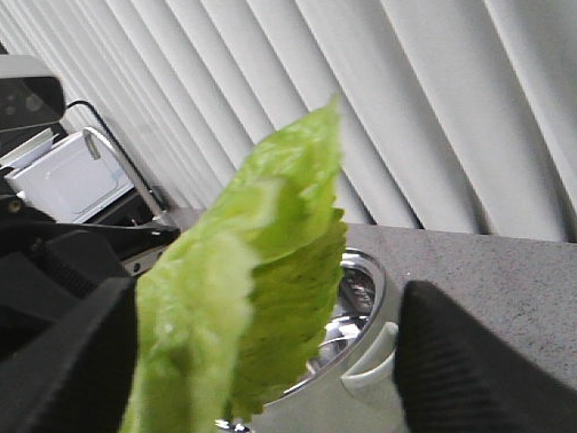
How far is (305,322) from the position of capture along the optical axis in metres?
0.16

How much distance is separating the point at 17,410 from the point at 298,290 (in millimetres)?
93

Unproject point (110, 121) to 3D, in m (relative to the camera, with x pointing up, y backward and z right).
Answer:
(0.277, -1.637, -0.522)

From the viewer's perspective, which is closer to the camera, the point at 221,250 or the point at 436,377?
the point at 436,377

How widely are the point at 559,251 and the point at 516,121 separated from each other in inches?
7.08

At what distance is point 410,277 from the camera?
0.83 m

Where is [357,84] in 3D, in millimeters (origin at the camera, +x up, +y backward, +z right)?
(190, -811, 99)

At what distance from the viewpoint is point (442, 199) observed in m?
0.84

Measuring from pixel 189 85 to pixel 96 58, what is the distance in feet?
1.31

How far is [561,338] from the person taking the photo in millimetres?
611

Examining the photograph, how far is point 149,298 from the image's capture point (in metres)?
0.14

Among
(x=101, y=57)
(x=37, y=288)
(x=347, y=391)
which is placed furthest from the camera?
(x=101, y=57)

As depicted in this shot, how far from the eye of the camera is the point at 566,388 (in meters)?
0.08

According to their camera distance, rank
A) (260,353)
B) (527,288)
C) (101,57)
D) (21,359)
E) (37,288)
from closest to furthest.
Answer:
(21,359) → (260,353) → (37,288) → (527,288) → (101,57)

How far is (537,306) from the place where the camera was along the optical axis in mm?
668

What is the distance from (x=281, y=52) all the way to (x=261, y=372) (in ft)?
2.58

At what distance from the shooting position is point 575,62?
0.57 meters

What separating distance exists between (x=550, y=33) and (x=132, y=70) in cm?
98.7

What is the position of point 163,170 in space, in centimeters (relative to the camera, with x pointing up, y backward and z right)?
(13.1, -158.9, -35.5)

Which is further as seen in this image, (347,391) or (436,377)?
(347,391)

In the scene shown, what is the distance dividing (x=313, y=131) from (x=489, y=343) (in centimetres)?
6.3

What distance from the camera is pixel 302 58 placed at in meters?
0.87

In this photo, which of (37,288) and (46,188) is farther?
(46,188)
